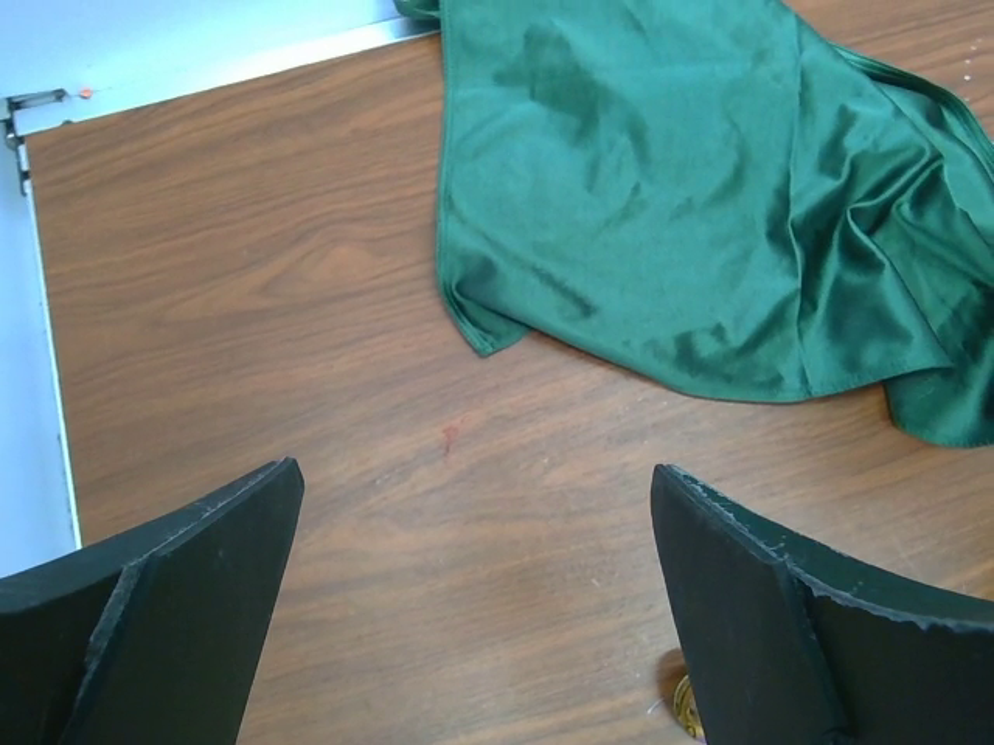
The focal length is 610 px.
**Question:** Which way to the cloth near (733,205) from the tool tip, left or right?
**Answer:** Right

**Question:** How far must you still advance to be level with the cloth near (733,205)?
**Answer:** Approximately 28.0 cm

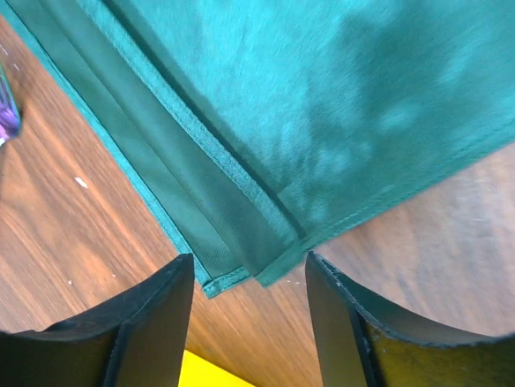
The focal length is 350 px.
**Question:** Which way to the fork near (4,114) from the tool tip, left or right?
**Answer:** Left

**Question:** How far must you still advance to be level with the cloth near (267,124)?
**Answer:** Approximately 5.5 cm

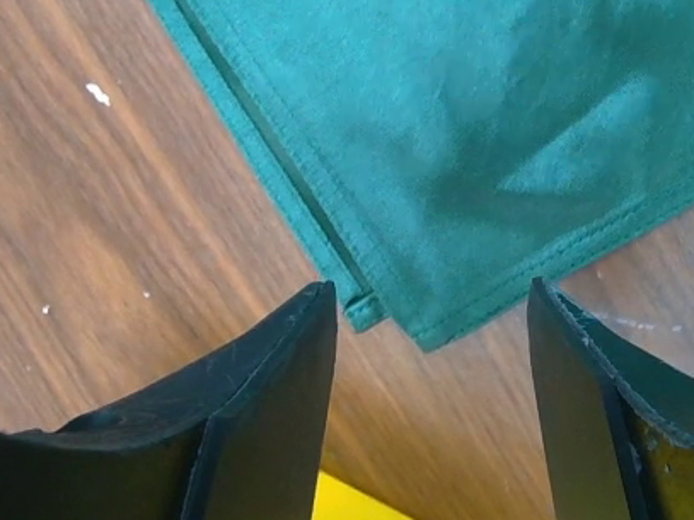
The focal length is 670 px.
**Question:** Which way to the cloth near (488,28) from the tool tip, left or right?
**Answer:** Right

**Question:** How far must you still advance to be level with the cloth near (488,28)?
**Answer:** Approximately 5.9 cm

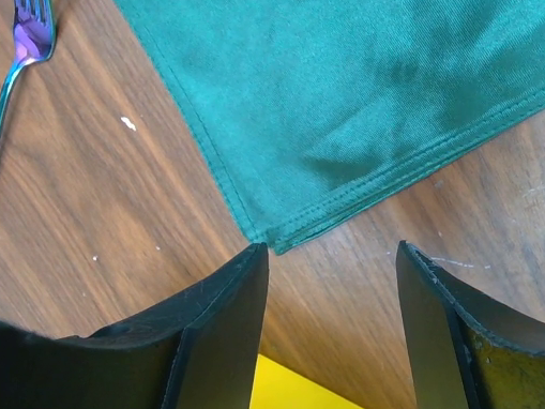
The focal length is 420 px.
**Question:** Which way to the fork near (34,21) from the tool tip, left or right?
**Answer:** Left

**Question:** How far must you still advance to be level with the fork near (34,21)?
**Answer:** Approximately 11.1 cm

